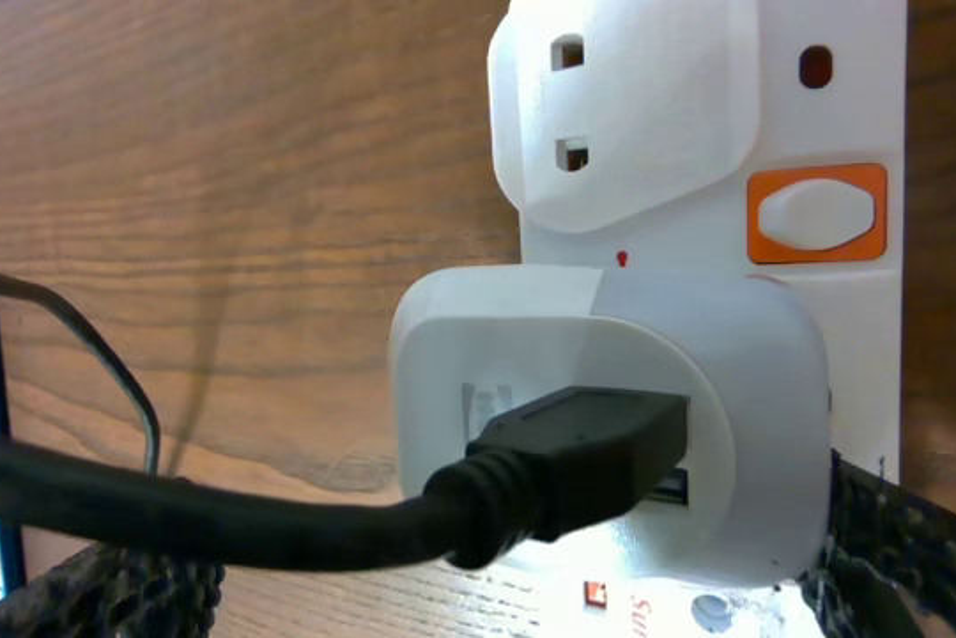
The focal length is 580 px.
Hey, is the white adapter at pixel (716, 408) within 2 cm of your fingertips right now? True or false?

false

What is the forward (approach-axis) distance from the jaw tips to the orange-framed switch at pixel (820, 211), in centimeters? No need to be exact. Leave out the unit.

2

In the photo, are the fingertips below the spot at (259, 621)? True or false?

false

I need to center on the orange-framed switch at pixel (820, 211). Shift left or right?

right

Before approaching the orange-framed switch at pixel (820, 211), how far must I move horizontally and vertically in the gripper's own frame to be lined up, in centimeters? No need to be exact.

right 6, then up 5

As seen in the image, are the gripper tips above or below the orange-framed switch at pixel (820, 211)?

below

